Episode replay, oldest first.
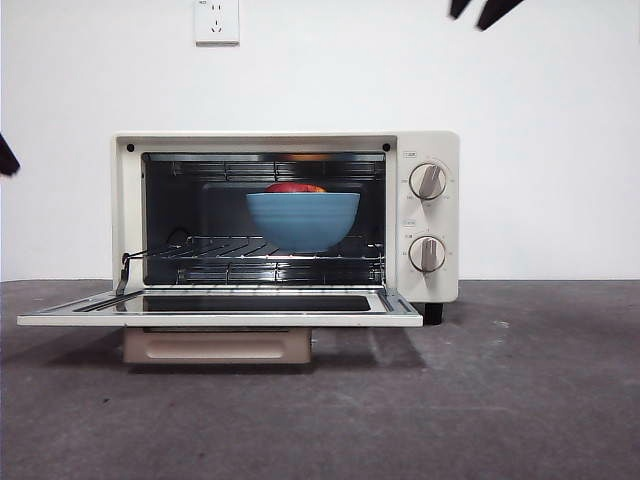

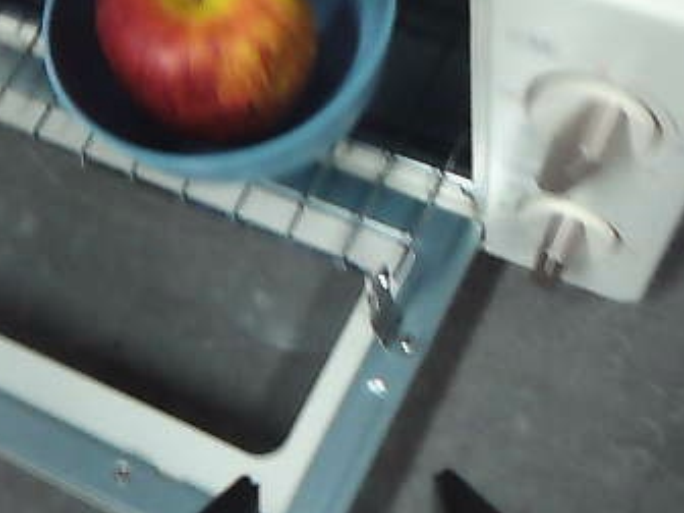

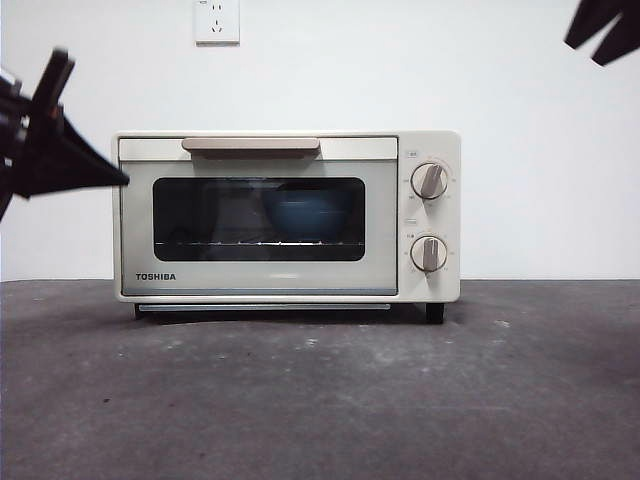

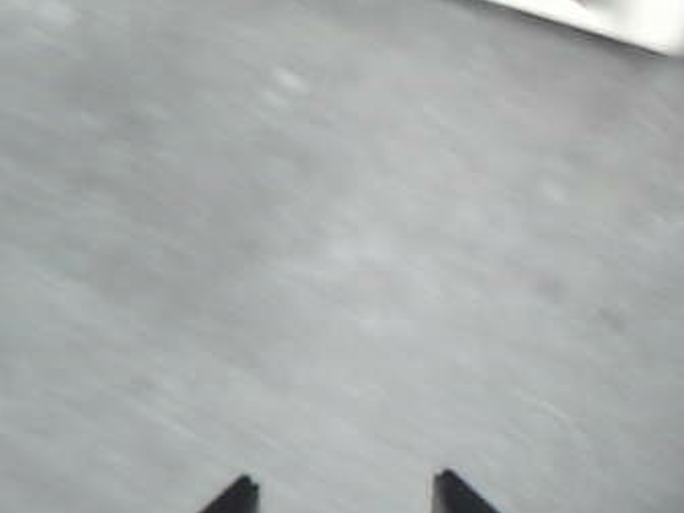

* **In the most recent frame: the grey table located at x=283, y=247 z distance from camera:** 36.8 centimeters
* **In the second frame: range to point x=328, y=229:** 37.0 centimeters
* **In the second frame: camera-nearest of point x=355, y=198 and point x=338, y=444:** point x=338, y=444
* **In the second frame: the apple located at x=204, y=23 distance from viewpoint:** 29.2 centimeters
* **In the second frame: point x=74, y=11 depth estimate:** 31.3 centimeters
